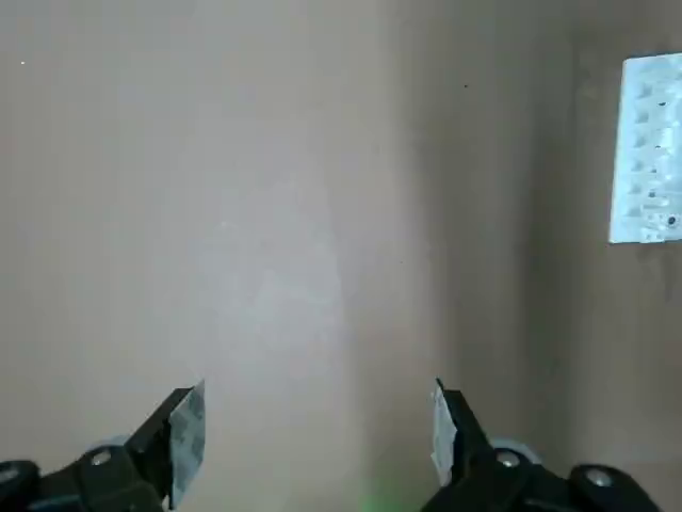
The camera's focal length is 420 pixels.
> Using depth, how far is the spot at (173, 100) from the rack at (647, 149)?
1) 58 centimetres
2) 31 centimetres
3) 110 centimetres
1)
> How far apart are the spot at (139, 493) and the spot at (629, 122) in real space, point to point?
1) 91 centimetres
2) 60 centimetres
2)
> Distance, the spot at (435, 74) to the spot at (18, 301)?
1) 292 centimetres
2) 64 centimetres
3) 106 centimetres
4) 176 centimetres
2)
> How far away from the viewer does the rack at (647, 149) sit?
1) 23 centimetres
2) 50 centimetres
2)
